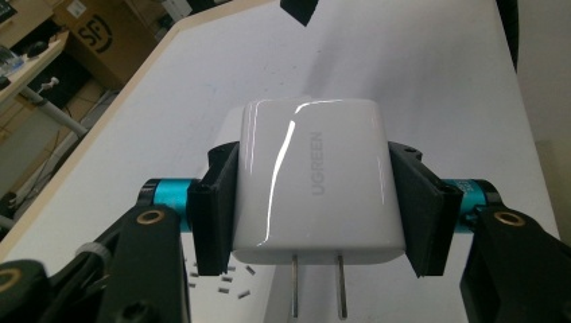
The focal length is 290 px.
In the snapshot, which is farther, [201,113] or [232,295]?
[201,113]

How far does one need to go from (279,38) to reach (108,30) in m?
2.40

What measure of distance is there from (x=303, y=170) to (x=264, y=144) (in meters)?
0.01

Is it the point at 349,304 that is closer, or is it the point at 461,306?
the point at 461,306

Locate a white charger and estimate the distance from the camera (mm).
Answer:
(317, 182), 76 mm

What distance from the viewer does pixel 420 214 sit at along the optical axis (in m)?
0.07

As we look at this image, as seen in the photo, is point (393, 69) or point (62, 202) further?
point (62, 202)

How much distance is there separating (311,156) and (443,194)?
0.108 ft

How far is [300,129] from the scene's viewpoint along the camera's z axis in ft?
0.27

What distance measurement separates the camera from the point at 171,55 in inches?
20.17

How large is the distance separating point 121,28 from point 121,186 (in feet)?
8.19

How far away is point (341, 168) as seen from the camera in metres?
0.08

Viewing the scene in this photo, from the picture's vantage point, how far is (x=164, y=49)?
55.2cm

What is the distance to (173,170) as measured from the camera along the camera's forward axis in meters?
0.31

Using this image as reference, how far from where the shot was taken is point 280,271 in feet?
0.56

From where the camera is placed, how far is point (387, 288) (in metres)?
0.16

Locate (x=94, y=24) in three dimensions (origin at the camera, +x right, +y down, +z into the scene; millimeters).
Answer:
(-1398, -1002, 2123)

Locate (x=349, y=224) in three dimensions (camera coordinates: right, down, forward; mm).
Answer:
(16, 15, 71)
